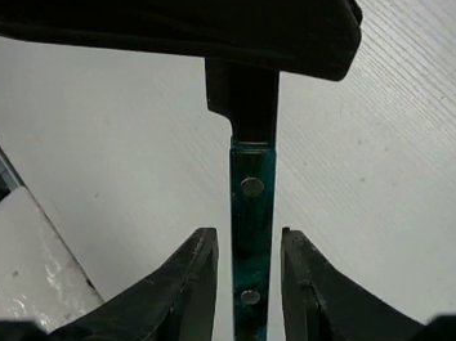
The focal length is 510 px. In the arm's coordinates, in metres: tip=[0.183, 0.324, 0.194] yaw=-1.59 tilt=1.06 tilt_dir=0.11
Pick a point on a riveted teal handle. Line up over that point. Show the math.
Riveted teal handle: at (251, 185)
Where the gripper would land: (246, 240)
Gap right in the picture ≈ 0.006 m
Gap up in the picture ≈ 0.013 m
Picture right, in the arm's axes = (cos(yaw), sin(yaw)) = (cos(-1.59), sin(-1.59)) = (-0.019, -1.000)
Picture up, in the arm's axes = (-sin(yaw), cos(yaw)) = (1.000, -0.019)
Move = gap right × picture right + gap up × picture up = 0.006 × (-0.019, -1.000) + 0.013 × (1.000, -0.019) = (0.013, -0.006) m
Target = tip + move = (0.183, 0.324) + (0.013, -0.006) = (0.196, 0.318) m
Length of the move = √(0.013² + (-0.006)²) = 0.014 m
Already lined up (within 0.02 m)? 0.014 < 0.02, so yes
